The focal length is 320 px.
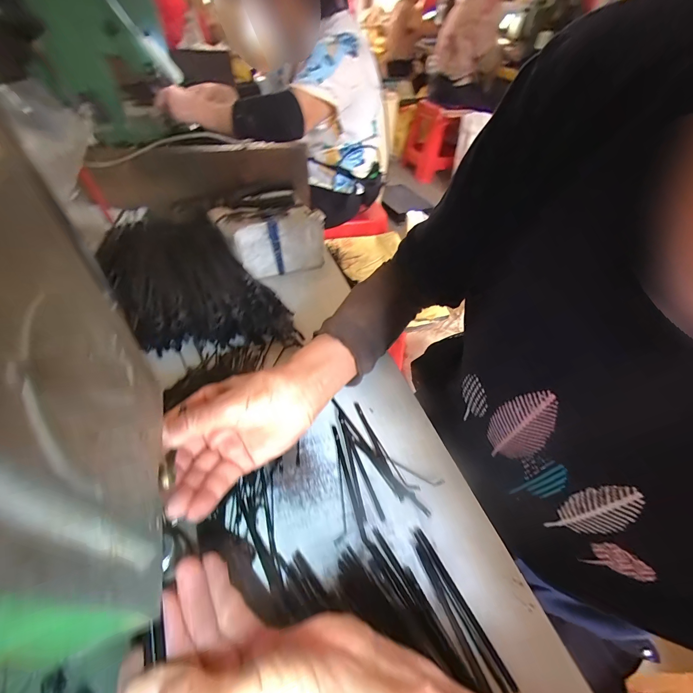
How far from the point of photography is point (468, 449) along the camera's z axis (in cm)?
56.9

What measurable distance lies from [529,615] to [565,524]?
7.7 centimetres

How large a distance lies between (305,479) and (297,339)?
0.506 ft

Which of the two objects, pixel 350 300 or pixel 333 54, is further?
pixel 333 54

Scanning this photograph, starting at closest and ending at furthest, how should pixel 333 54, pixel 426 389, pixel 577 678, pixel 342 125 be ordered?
1. pixel 577 678
2. pixel 426 389
3. pixel 333 54
4. pixel 342 125

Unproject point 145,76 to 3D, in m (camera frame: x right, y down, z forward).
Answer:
(-0.528, -0.711, 0.844)

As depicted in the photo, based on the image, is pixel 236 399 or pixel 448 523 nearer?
pixel 236 399

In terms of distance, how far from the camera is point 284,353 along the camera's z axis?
1.184ft

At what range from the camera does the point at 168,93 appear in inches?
29.83

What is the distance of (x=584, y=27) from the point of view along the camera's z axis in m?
0.167

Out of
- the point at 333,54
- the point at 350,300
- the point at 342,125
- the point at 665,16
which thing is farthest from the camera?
the point at 342,125

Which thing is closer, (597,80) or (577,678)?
(597,80)

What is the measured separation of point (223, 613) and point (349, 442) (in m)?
0.153

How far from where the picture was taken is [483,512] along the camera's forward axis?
265mm

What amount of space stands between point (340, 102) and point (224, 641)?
3.171 ft

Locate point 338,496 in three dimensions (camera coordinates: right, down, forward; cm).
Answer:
(-0.6, 12.5, 26.7)

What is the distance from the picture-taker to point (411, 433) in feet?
1.013

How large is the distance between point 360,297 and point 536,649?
0.992 ft

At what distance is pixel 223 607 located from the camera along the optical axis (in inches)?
6.82

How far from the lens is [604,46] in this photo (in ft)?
0.551

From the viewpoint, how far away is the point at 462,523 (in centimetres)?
26.0

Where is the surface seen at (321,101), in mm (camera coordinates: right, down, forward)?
(-57, -562, 736)

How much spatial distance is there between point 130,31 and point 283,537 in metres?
0.966
